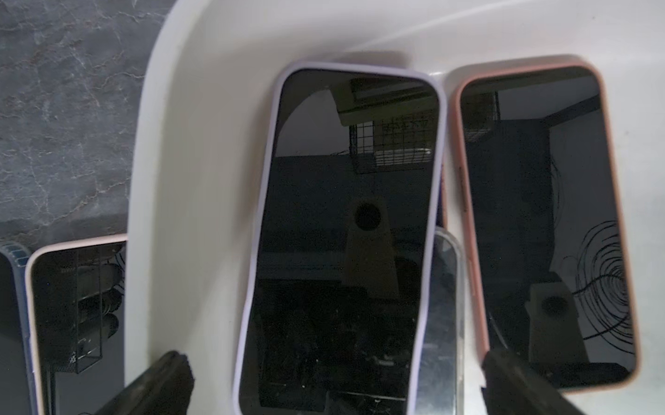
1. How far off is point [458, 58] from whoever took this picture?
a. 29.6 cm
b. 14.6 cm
b. 14.6 cm
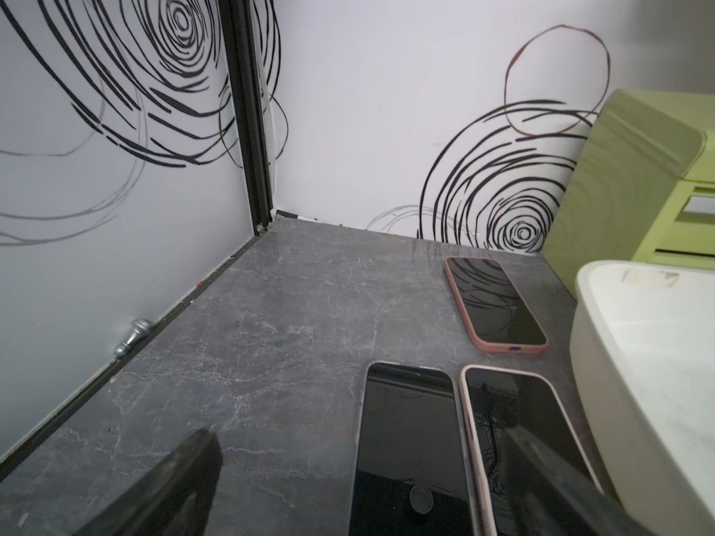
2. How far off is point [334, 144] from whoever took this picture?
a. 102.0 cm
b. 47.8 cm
b. 47.8 cm
